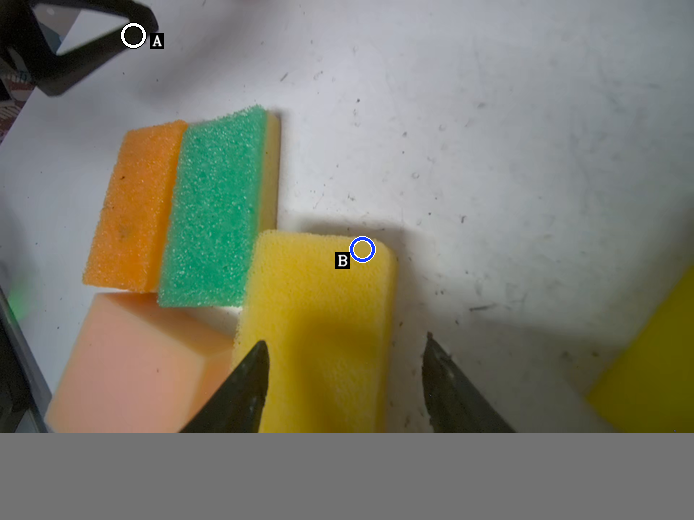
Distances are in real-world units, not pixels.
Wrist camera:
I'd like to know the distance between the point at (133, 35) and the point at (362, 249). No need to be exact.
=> Best guess: 21 cm.
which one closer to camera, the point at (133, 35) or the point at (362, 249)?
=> The point at (362, 249) is closer.
